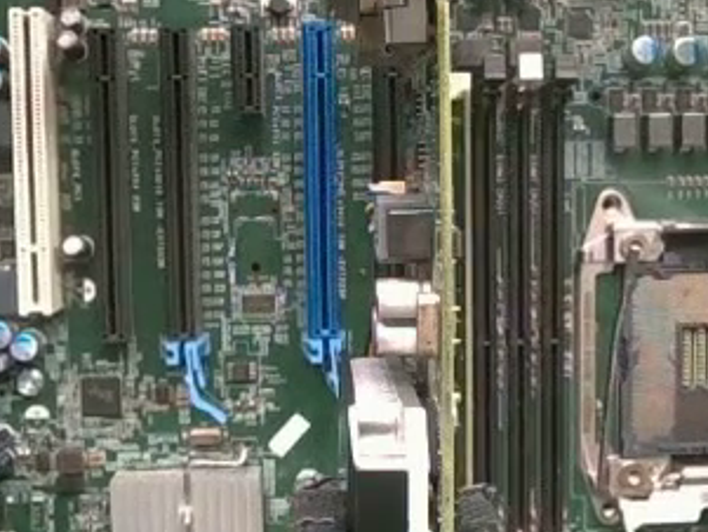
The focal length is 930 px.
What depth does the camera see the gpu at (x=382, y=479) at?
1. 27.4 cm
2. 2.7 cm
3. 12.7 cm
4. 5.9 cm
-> 3. 12.7 cm
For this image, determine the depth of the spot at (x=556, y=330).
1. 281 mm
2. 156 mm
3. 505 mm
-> 1. 281 mm
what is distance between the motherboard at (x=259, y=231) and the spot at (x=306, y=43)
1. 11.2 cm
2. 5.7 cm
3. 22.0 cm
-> 2. 5.7 cm
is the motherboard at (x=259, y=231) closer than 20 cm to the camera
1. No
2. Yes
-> 1. No
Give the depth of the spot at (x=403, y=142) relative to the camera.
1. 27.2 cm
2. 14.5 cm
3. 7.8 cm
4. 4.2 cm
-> 1. 27.2 cm
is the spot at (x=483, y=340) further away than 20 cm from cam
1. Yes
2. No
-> 1. Yes
